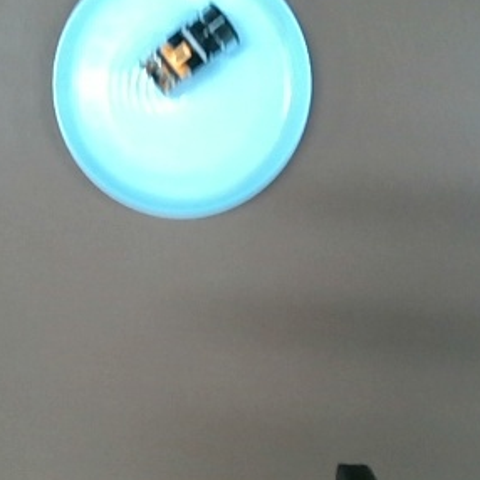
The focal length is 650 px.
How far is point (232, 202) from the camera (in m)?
0.480
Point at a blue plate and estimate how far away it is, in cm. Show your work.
Position in the image: (188, 153)
Endpoints: (54, 83), (311, 83)
Span in the image = 311 - 54 = 257 px
True span ≈ 18.6 cm
Depth = focal length · true span / span in the image = 650 · 18.6 / 257 = 47.0 cm
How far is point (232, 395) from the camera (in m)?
0.528
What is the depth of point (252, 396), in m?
0.527
